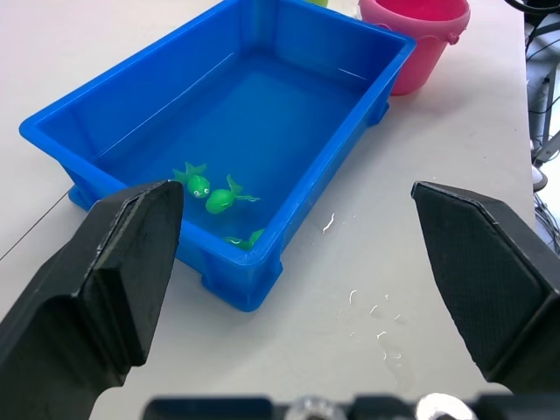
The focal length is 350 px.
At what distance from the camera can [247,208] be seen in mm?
234

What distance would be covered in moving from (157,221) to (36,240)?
185 mm

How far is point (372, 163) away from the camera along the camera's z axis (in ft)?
0.942

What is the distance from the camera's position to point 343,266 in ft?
0.727

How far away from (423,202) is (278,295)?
13.1 cm

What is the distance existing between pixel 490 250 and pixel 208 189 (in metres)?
0.193

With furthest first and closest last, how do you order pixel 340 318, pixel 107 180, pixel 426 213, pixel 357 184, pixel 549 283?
pixel 357 184 > pixel 340 318 > pixel 107 180 > pixel 426 213 > pixel 549 283

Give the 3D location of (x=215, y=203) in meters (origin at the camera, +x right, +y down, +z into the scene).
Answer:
(-0.041, -0.004, 0.226)

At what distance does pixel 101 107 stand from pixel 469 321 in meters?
0.235

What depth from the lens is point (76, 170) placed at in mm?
164

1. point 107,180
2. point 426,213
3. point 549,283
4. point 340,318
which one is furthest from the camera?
point 340,318

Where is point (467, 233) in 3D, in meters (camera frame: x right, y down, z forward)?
(0.040, 0.005, 0.073)

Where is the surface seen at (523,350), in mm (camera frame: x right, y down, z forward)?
(44, 25, 61)

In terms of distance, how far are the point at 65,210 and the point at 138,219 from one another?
0.650 ft

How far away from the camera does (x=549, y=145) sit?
4.339 ft

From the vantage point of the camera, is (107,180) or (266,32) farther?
(266,32)

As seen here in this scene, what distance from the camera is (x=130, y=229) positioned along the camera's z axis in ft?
0.208

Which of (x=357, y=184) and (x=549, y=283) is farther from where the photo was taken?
(x=357, y=184)

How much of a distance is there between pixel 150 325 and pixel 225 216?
0.160 meters

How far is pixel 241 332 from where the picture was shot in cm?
18.9

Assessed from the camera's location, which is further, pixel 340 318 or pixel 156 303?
pixel 340 318

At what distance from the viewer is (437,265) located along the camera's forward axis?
0.283 feet

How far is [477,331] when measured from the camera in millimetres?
71
